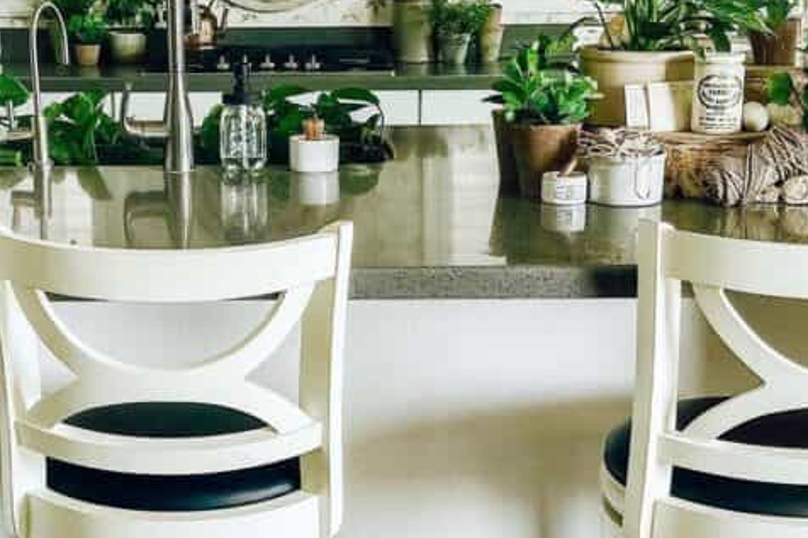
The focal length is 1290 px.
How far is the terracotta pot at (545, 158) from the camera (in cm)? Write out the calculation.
Endpoints: (538, 124), (538, 199)
Physical size ≈ 12.3 cm
Size in the image = 199 − 124 = 75 px
Depth = focal length × physical size / size in the image = 1290 × 12.3 / 75 = 211.6 cm
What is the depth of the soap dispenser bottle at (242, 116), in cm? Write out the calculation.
Endpoints: (242, 56), (242, 175)
Physical size ≈ 21.3 cm
Size in the image = 175 − 56 = 119 px
Depth = focal length × physical size / size in the image = 1290 × 21.3 / 119 = 230.9 cm
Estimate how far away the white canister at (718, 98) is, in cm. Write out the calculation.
Endpoints: (719, 51), (717, 135)
Physical size ≈ 13.5 cm
Size in the image = √((719 − 717)² + (135 − 51)²) = 84 px
Depth = focal length × physical size / size in the image = 1290 × 13.5 / 84 = 207.3 cm
